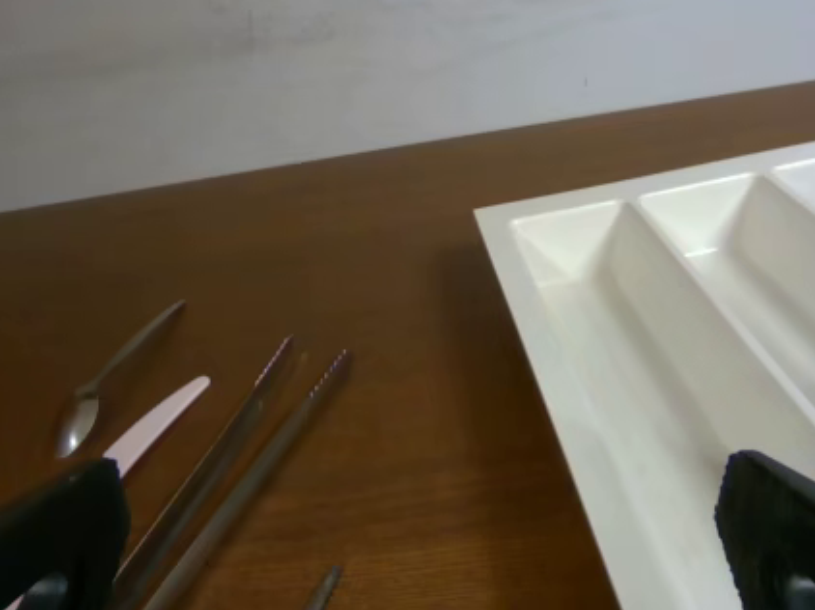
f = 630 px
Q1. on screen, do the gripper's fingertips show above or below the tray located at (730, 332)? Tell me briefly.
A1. The gripper's fingertips appear below the tray located at (730, 332) in the photo.

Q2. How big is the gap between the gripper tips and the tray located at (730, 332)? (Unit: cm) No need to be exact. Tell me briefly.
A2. Distance is 23 cm.

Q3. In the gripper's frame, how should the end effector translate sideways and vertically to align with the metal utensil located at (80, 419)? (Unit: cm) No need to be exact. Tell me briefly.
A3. It's 20 cm left and 16 cm down.

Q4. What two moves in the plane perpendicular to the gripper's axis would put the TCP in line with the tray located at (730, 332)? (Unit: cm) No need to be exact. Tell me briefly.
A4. Shift 14 cm right and 8 cm down.

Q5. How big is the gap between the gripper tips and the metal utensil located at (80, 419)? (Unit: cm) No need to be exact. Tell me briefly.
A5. Distance is 33 cm.

